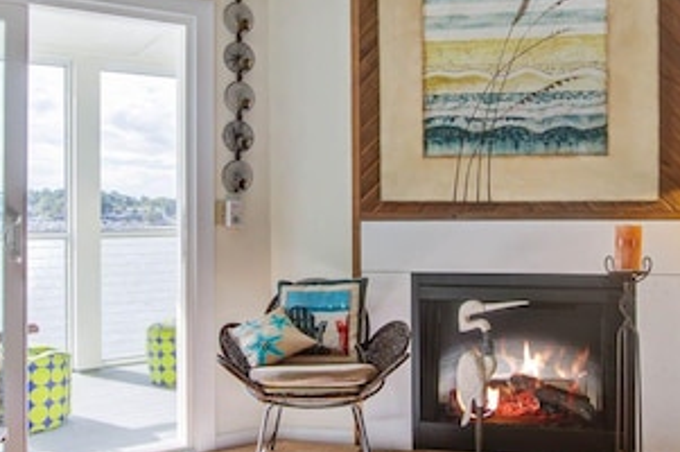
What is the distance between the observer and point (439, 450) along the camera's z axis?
331cm

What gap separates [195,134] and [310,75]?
0.63 m

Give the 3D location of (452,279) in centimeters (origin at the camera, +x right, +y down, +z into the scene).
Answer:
(51, 24, 329)

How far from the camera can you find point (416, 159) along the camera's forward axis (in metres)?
3.32

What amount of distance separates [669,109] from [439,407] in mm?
1676

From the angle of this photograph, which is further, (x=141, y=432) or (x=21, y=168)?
(x=141, y=432)

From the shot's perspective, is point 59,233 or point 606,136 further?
point 59,233

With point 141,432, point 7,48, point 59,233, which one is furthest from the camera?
point 59,233

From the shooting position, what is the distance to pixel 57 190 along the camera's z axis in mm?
4734

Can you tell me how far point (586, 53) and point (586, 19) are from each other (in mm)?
150

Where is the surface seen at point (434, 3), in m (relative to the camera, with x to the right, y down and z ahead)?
(0.43, -1.02, 3.27)

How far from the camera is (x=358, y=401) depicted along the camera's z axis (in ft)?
9.02

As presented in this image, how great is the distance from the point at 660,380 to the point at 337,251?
1522 millimetres

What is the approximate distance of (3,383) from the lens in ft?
9.50

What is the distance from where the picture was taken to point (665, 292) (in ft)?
10.2

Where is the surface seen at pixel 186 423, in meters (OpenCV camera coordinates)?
(-0.71, 0.91, 3.33)

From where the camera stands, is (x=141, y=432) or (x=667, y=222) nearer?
(x=667, y=222)

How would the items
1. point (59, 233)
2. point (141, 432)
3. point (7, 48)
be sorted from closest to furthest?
point (7, 48) → point (141, 432) → point (59, 233)

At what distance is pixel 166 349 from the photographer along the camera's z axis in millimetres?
4523

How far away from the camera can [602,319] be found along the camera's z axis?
3.19 metres

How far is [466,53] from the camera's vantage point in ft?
10.7

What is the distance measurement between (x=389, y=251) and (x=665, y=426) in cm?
139

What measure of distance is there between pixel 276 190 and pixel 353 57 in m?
0.74
